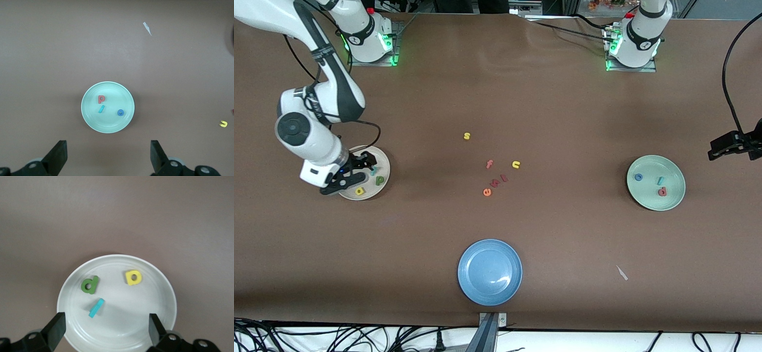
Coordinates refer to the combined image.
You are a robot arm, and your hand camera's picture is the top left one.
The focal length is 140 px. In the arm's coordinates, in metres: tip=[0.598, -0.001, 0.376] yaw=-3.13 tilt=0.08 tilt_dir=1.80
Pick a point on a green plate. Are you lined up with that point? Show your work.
Green plate: at (109, 122)
Where the gripper would land: (113, 89)
Gap right in the image: about -0.019 m
Gap up in the image: about -0.131 m
Image right, in the arm's axes = (cos(yaw), sin(yaw)) = (cos(-3.13), sin(-3.13)) = (-1.000, -0.012)
Image up, in the arm's axes = (-sin(yaw), cos(yaw)) = (0.012, -1.000)
Move = gap right * image right + gap up * image up = -0.019 * (-1.000, -0.012) + (-0.131) * (0.012, -1.000) = (0.017, 0.131) m
Target = tip + move = (0.598, -0.001) + (0.017, 0.131) = (0.615, 0.130) m
Distance to move = sqrt(0.017^2 + 0.131^2) = 0.132 m
Lined up (within 0.02 m)? 0.132 >= 0.02, so no
